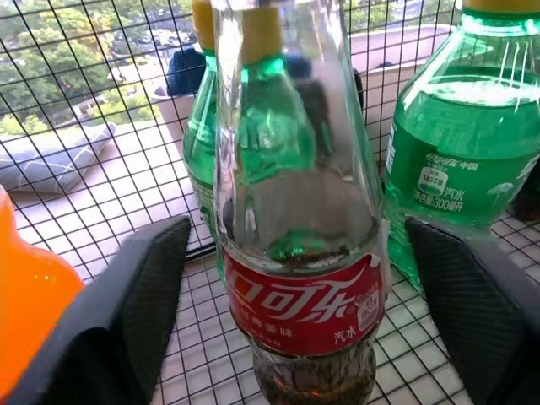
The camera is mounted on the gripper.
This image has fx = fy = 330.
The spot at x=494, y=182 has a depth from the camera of 14.6cm.
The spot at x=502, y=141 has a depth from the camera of 13.7cm.
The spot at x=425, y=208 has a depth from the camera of 16.9cm.
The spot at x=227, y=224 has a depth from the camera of 9.3cm.
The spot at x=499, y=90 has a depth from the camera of 13.7cm.
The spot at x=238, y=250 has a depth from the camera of 9.2cm.
